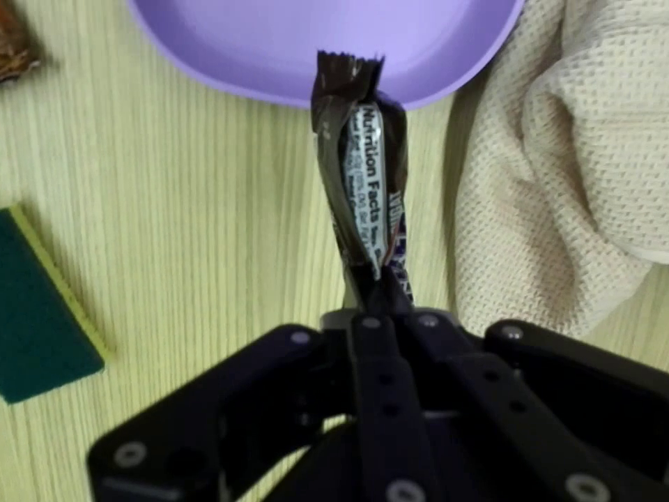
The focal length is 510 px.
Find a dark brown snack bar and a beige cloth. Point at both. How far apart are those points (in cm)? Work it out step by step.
Dark brown snack bar: pixel (359, 120), depth ≈ 14.5 cm
Beige cloth: pixel (591, 182), depth ≈ 22.2 cm
Difference across the image ≈ 11.4 cm
Depth difference = 22.2 − 14.5 = 7.7 cm
Distance = √(difference across the image² + depth difference²) = √(11.4² + 7.7²) = 13.8 cm
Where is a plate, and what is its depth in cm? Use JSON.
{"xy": [244, 44], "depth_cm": 25.9}
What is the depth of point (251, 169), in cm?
28.3
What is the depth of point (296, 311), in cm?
31.4
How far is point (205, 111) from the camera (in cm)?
27.2
